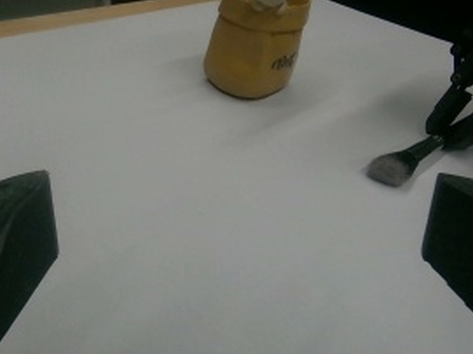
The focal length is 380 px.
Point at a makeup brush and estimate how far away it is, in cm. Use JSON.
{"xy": [391, 170], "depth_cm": 25.7}
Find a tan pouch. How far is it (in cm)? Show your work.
Location: (255, 37)
Edge pixels: (214, 28), (297, 51)
Span in pixels = sqrt((297 - 214)**2 + (51 - 28)**2) = 86 px
True span ~ 7.2 cm
Distance from the camera = focal length * true span / span in pixels = 380 * 7.2 / 86 = 31.8 cm
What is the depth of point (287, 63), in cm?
32.2
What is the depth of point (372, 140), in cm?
30.2
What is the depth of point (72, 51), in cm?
36.5
